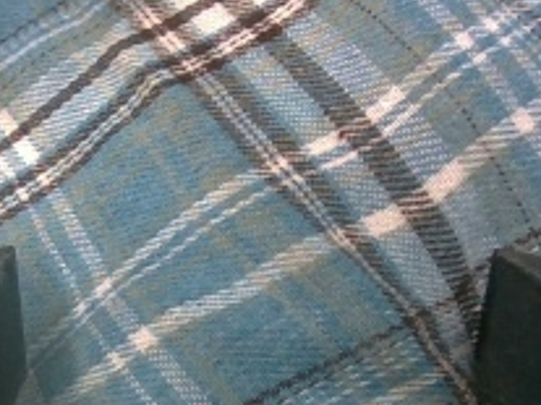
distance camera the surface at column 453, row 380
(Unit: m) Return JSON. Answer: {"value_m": 0.090}
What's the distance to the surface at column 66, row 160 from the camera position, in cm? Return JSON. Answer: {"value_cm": 11.0}
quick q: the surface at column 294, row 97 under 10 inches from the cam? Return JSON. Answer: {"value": true}
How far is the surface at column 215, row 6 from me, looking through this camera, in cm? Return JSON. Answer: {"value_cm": 12.0}
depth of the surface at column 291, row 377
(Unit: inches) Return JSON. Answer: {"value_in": 3.6}
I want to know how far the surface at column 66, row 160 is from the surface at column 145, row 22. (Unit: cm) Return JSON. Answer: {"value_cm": 3.5}
